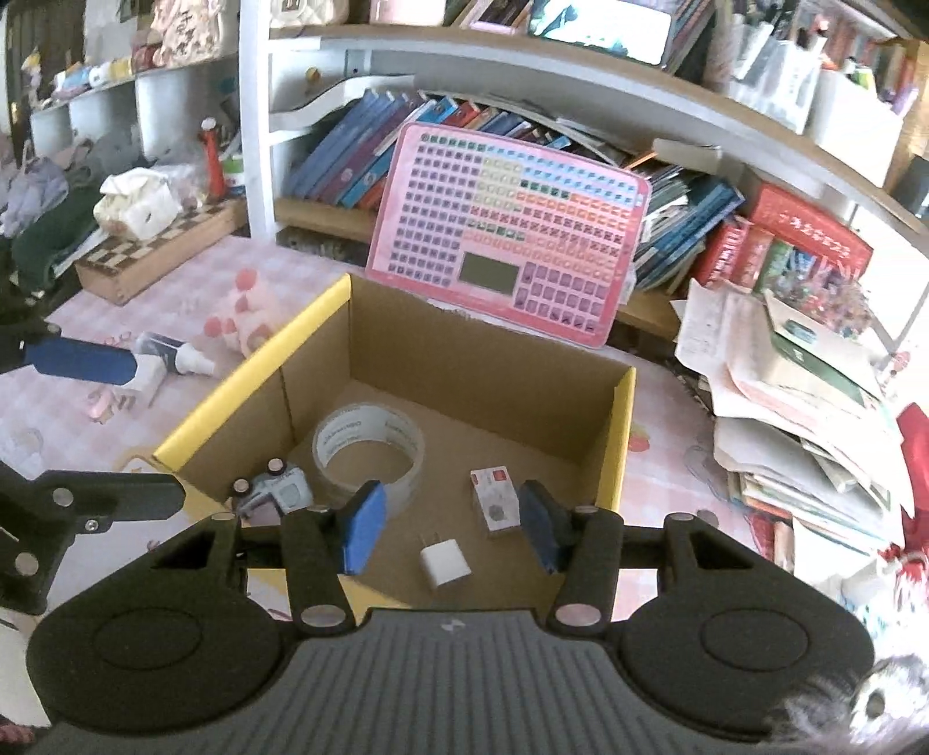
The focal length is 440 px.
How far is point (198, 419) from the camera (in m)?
0.220
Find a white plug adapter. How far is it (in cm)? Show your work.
Pixel: (445, 562)
Edges: (424, 571), (463, 554)
Span in pixels = √((463 - 424)² + (571 - 554)²) = 43 px
True span ≈ 2.8 cm
Depth = focal length · true span / span in pixels = 440 · 2.8 / 43 = 28.7 cm
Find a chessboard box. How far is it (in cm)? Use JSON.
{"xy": [157, 250], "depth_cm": 49.2}
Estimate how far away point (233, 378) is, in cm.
24.4
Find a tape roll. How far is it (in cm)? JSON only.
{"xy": [369, 450], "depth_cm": 35.6}
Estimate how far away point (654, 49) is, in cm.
30.1
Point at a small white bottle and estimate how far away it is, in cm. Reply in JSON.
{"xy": [169, 360], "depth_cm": 37.6}
